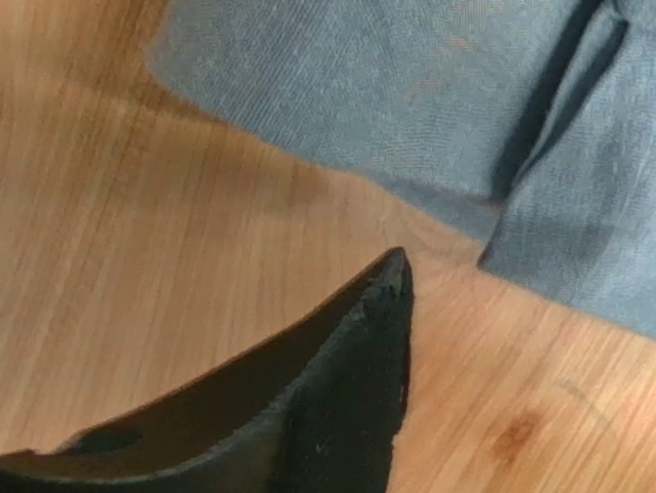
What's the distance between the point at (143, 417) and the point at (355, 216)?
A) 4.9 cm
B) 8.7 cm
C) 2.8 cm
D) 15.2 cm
B) 8.7 cm
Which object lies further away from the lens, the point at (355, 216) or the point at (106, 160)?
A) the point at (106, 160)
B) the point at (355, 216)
B) the point at (355, 216)
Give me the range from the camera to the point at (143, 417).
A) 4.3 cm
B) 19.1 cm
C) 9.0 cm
C) 9.0 cm
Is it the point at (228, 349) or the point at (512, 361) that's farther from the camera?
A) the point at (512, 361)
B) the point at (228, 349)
A) the point at (512, 361)
